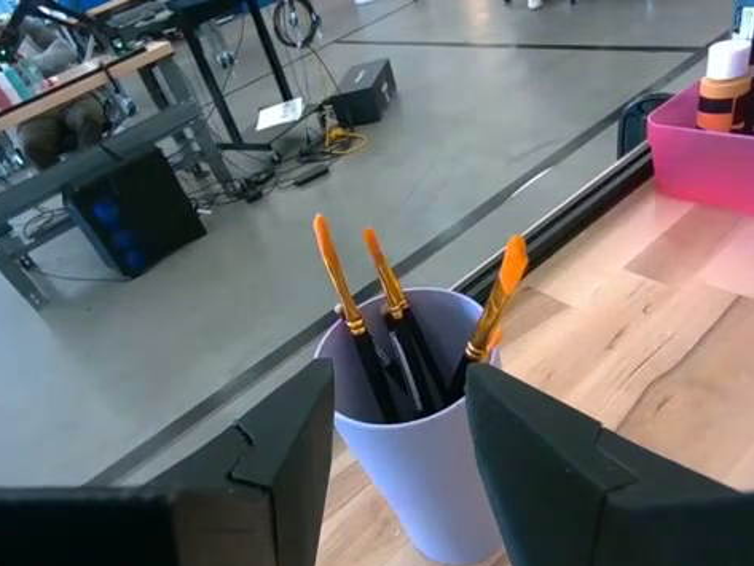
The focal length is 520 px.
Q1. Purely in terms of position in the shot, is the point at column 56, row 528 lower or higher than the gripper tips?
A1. Lower

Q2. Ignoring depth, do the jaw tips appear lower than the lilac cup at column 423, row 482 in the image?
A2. No

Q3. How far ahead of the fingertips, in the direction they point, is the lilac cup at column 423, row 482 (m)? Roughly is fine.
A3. 0.07 m

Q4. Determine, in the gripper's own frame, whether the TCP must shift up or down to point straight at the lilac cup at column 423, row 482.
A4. Down

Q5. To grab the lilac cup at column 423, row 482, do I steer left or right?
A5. Right

